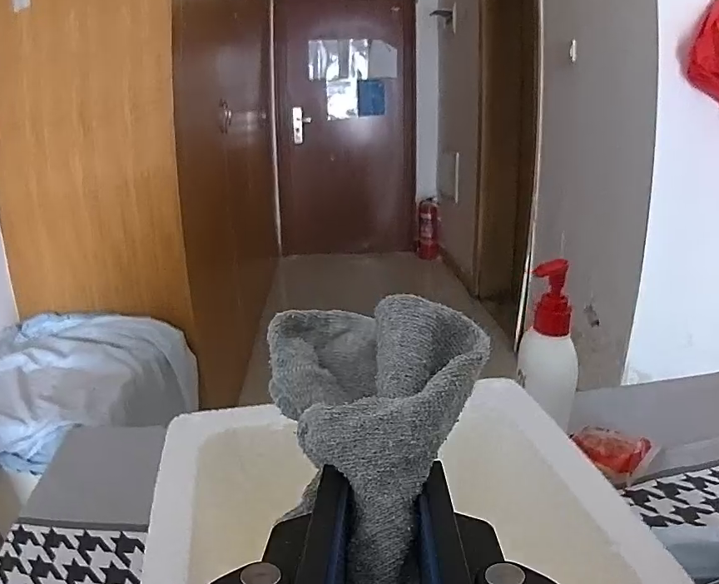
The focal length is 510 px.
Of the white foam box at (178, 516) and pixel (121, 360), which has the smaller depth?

The white foam box at (178, 516)

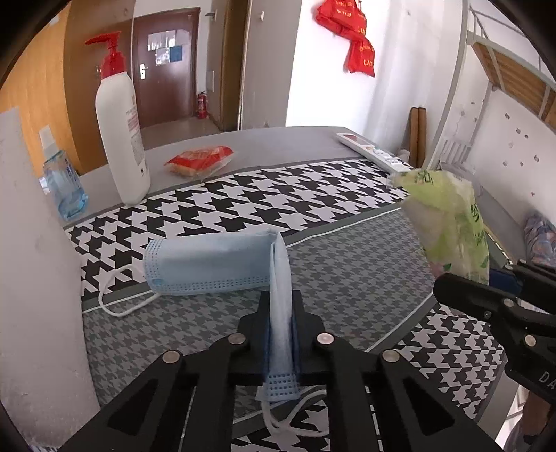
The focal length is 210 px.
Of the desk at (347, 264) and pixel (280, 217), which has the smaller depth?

The desk at (347, 264)

